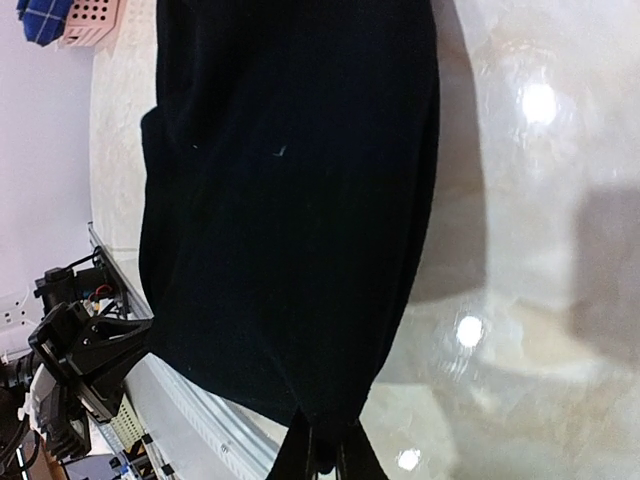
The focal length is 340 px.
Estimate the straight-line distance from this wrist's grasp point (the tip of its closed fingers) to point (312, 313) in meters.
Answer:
0.059

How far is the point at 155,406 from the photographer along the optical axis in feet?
1.769

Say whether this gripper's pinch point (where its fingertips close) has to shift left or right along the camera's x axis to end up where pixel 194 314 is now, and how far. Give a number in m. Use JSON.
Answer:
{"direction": "left", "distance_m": 0.081}

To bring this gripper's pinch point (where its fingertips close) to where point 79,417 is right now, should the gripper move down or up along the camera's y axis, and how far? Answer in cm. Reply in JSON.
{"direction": "down", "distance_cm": 7.8}

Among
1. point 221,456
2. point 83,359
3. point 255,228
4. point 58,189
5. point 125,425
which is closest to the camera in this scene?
point 255,228

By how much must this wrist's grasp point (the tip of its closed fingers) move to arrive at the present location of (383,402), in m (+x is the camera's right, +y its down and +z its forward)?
(0.032, 0.035, 0.073)

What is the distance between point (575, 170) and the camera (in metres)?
0.091

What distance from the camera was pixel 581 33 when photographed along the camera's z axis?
0.077 meters

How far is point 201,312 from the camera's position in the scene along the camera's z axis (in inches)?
7.73

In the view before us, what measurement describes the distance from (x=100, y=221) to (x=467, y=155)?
0.653 metres

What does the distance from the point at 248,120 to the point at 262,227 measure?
59 mm

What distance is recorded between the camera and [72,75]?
20.76 inches

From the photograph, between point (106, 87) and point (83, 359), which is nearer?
point (83, 359)

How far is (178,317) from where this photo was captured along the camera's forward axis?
0.693 ft

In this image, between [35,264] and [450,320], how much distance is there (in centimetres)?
84.3

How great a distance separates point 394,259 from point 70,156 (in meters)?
0.762

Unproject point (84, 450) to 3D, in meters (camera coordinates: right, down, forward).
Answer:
(-0.153, 0.137, 0.153)

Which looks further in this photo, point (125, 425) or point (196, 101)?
point (125, 425)

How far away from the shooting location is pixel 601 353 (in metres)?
0.091

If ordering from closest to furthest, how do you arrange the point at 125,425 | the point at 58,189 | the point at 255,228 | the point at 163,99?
1. the point at 255,228
2. the point at 163,99
3. the point at 58,189
4. the point at 125,425

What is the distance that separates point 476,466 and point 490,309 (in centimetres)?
8.6

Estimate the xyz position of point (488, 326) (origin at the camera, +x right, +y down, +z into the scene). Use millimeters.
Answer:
(67, 35, 122)

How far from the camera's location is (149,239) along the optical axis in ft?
0.822

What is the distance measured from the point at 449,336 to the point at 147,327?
224mm

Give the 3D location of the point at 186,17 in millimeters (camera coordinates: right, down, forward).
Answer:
(-104, -170, 211)

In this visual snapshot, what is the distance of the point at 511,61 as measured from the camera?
9.8 centimetres
